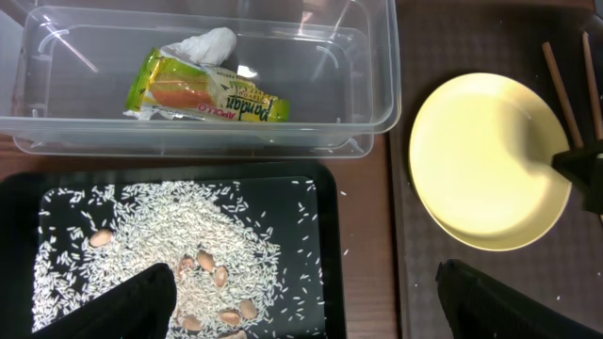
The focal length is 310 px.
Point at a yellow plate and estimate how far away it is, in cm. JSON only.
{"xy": [488, 137], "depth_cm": 33.8}
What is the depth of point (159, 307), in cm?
8.5
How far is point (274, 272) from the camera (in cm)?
28.9
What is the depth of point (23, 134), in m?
0.24
